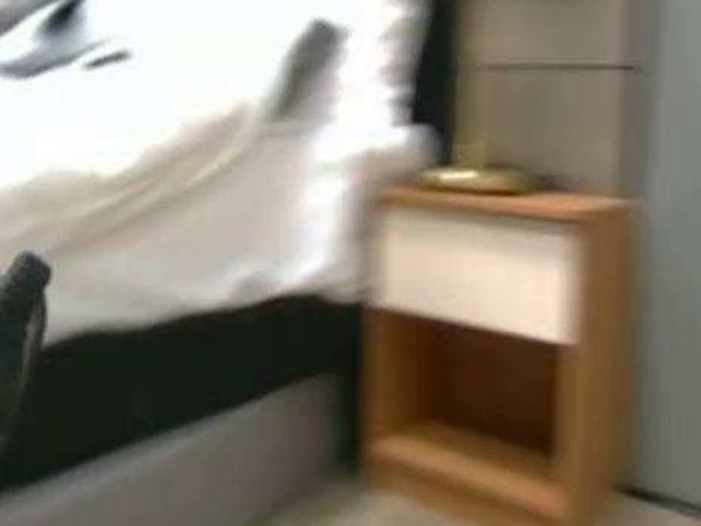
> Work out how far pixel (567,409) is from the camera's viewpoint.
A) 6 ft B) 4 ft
B
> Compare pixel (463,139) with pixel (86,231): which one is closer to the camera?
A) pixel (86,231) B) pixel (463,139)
A
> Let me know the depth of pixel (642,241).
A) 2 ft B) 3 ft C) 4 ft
C
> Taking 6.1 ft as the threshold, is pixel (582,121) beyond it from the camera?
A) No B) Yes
A
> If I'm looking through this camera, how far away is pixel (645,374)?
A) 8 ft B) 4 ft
B
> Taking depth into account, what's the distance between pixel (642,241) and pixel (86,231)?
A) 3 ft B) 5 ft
A
